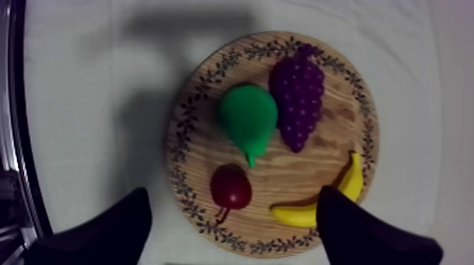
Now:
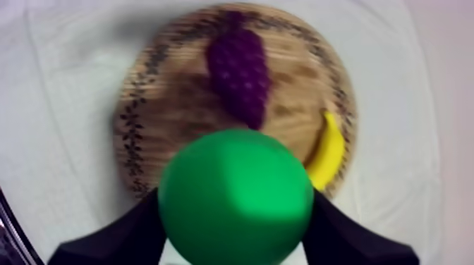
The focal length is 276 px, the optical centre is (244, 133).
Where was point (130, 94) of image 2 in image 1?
[195, 87]
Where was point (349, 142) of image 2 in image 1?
[365, 184]
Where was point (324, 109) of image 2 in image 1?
[353, 151]
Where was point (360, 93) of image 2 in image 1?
[384, 143]
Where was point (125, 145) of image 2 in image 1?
[177, 132]
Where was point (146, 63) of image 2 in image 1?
[217, 64]
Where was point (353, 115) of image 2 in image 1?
[373, 162]
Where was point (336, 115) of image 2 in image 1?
[361, 159]
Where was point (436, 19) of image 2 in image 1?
[462, 95]
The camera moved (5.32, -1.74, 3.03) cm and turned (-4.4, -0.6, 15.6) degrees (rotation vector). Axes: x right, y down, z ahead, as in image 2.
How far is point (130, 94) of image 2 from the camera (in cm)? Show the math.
Same point in image 1: (195, 87)
Lens distortion: too large to triangulate
Estimated depth ≈ 27.5 cm
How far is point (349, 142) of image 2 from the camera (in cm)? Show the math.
Same point in image 1: (365, 184)
Lens distortion: too large to triangulate
Estimated depth ≈ 35.3 cm
